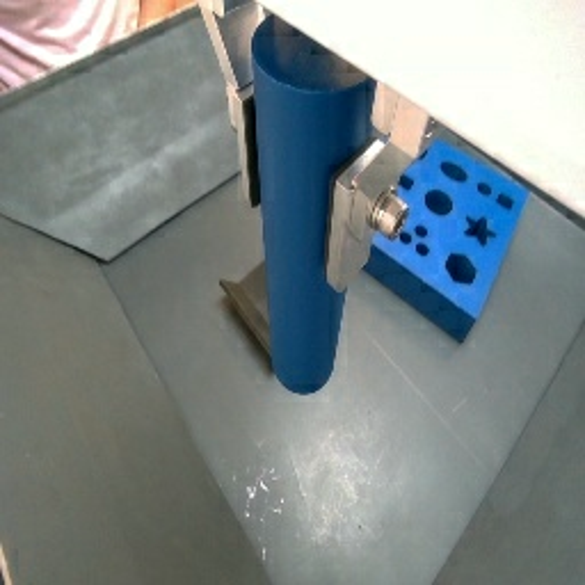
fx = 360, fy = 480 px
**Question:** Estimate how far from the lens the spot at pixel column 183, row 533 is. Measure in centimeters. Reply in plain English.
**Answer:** I'd say 34.0 cm.

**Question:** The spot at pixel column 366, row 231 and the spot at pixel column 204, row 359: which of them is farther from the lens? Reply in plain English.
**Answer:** The spot at pixel column 204, row 359 is further.

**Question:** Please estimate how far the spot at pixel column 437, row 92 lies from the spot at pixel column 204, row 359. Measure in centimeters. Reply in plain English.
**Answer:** About 44.9 cm apart.

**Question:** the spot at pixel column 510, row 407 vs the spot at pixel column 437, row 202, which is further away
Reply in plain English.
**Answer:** It's the spot at pixel column 437, row 202.

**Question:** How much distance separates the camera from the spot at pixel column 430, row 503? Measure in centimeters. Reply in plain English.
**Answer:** Its depth is about 40.2 cm.

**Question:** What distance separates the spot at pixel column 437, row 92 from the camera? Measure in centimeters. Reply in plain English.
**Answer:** 6.5 cm.

